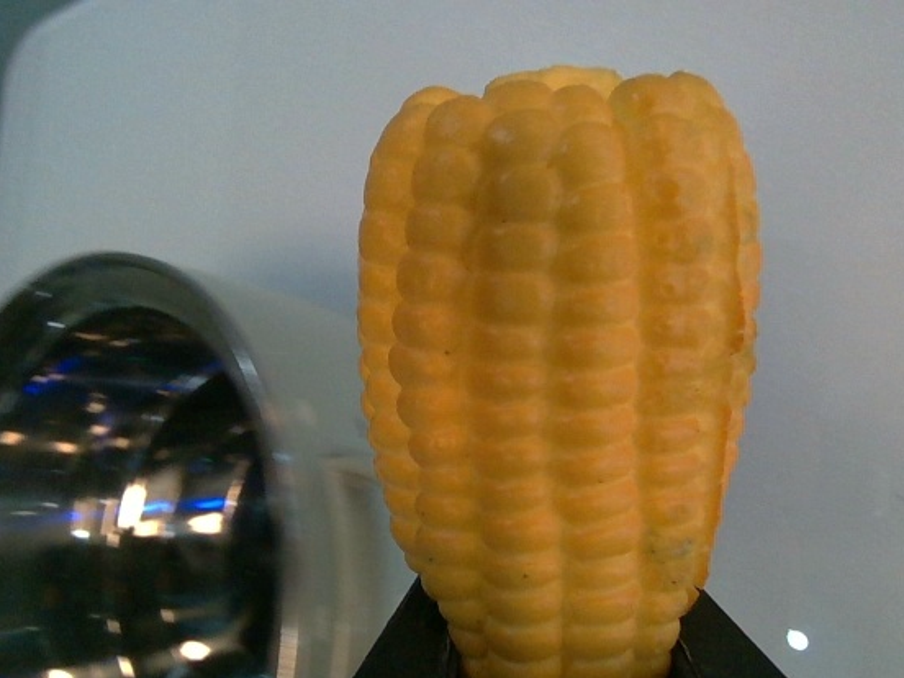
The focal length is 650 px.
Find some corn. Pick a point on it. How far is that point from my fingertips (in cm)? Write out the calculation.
Where the fingertips would meet: pixel (546, 547), depth ≈ 10.0 cm
Corn: pixel (562, 249), depth ≈ 6.4 cm
Forward = object depth − fingertip depth = 6.4 − 10.0 = -3.6 cm
Right of the fingertips ≈ -0.1 cm
Down from the fingertips ≈ -3.7 cm
Distance = √(forward² + right² + down²) = √((-3.6)² + (-0.1)² + (-3.7)²) = 5.2 cm
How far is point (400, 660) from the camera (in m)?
0.07
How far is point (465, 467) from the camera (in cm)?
6.9
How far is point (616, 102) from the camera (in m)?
0.07
